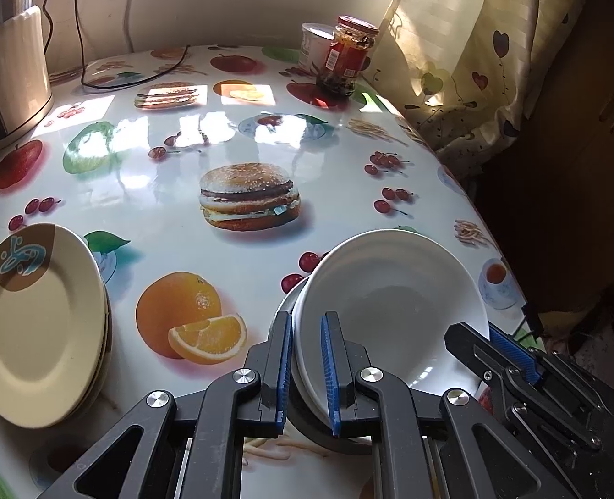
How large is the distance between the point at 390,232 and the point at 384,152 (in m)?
0.246

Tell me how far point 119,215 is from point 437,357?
26.3 centimetres

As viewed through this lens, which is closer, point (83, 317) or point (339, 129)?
point (83, 317)

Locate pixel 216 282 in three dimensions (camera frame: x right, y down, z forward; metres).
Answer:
(-0.067, 0.025, 0.201)

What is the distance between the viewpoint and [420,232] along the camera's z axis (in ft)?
0.954

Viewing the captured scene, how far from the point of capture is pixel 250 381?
0.247ft

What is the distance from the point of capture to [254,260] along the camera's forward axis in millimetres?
220

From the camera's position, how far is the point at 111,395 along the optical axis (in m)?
0.136

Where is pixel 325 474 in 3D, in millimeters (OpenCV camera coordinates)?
(13, 154, 148)

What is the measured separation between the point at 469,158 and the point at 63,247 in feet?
2.305

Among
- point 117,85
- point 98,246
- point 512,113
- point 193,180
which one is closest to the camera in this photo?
point 98,246

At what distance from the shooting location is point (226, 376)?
0.254ft

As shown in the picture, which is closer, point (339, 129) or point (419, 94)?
point (339, 129)

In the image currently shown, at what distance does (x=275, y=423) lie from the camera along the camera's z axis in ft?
0.213

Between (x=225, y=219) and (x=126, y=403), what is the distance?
16.6 centimetres

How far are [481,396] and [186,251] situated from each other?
0.296m

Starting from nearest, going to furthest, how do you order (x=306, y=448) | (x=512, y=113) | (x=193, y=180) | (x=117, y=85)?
(x=306, y=448)
(x=193, y=180)
(x=117, y=85)
(x=512, y=113)

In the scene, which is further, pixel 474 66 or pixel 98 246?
pixel 474 66

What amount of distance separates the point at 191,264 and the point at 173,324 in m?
0.049

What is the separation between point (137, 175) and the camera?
229 mm

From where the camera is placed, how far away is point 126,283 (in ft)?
0.584

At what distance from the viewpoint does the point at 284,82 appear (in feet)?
1.297

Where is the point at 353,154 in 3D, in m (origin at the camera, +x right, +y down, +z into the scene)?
(0.057, -0.116, 0.329)
